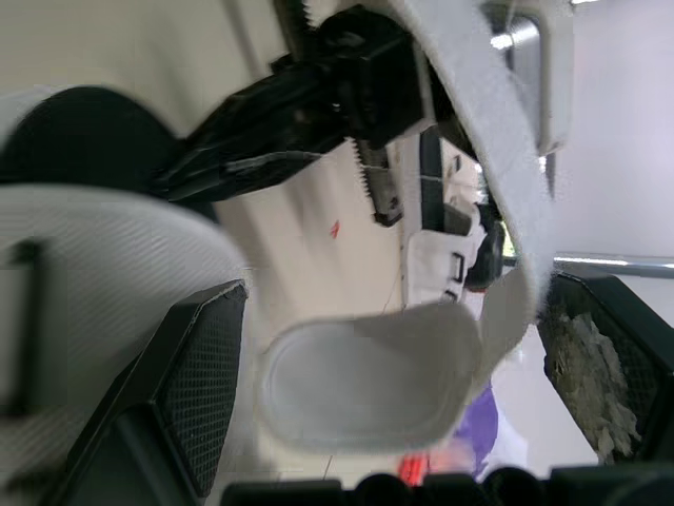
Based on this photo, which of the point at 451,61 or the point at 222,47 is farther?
the point at 222,47

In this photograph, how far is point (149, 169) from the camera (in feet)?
0.42

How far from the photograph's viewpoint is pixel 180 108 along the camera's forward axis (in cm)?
15.3

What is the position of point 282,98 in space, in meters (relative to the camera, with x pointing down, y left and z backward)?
(-0.054, 0.020, -0.139)

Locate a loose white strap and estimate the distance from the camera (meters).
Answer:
(369,395), 0.110 meters

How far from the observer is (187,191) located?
0.14m

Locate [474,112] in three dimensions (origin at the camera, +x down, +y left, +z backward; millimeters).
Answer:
(-26, -24, -74)

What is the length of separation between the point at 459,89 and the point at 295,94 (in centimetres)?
8.1

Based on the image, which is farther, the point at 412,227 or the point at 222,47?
the point at 412,227

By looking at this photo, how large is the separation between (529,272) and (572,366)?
0.064ft

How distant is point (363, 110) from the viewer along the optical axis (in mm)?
144

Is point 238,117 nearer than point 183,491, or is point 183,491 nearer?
point 183,491

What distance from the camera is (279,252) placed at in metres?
0.23

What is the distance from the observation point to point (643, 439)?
0.204ft

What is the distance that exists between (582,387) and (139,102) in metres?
0.14

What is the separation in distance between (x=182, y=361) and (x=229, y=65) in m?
0.15

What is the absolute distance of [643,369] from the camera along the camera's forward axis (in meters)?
0.06

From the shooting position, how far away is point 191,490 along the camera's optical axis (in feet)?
0.21
